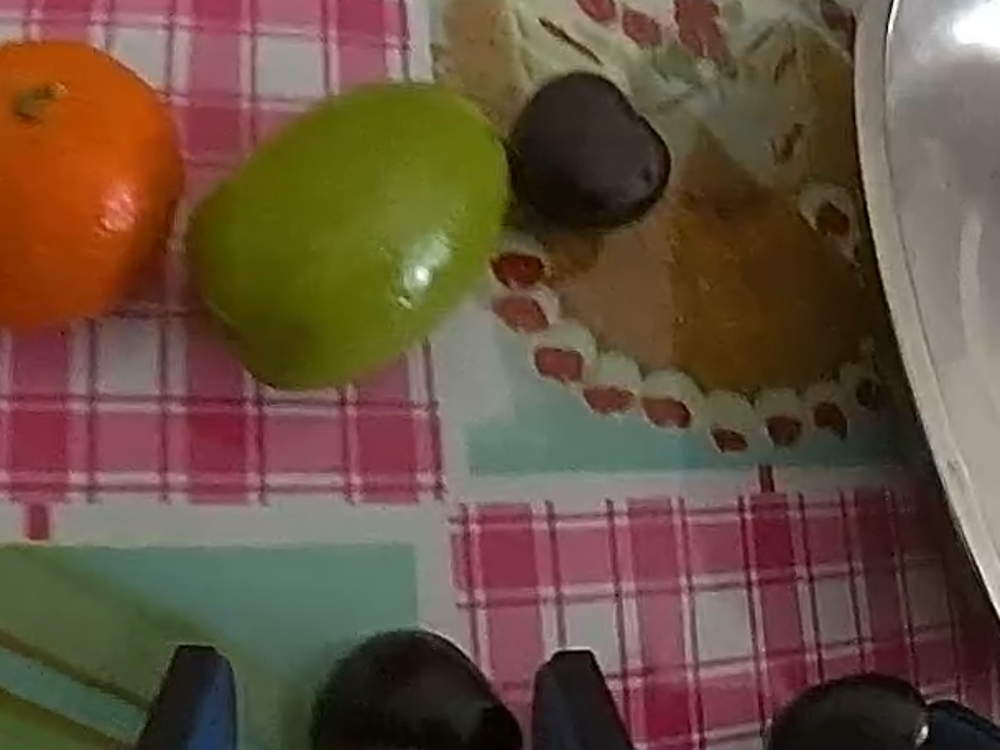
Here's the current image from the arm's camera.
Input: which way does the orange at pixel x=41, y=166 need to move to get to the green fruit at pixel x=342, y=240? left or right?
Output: right
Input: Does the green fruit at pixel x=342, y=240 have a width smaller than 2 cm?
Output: No
